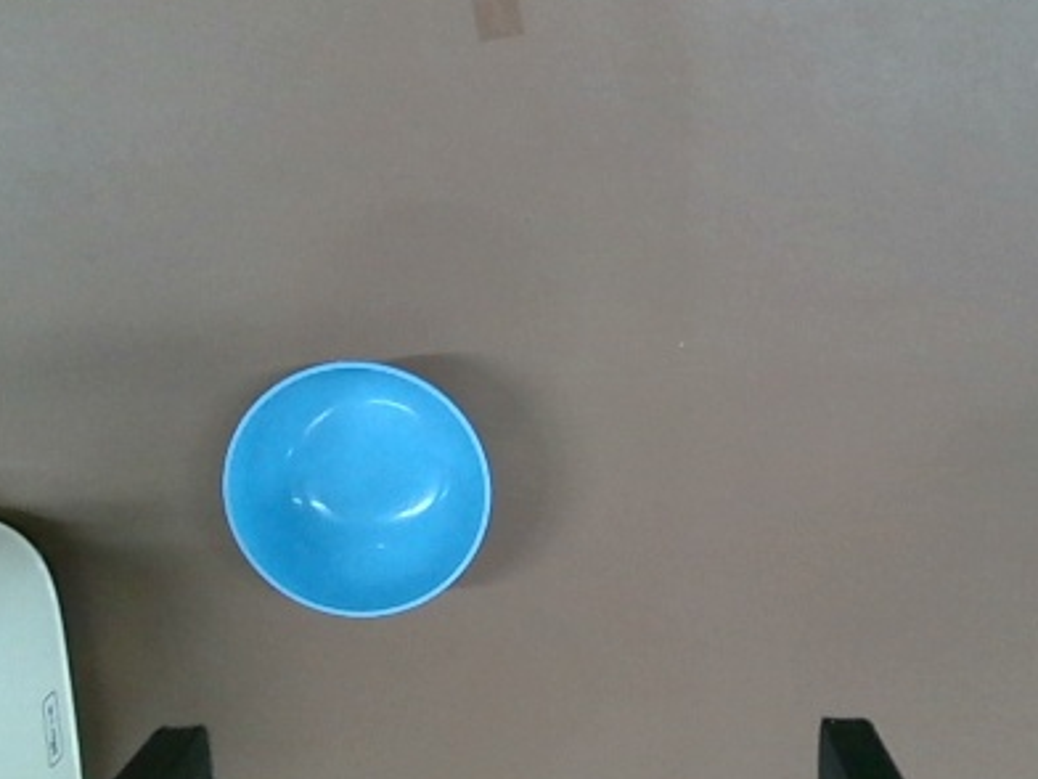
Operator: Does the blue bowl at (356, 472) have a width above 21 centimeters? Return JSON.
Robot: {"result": false}
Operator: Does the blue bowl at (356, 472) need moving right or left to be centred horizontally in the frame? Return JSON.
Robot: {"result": "right"}
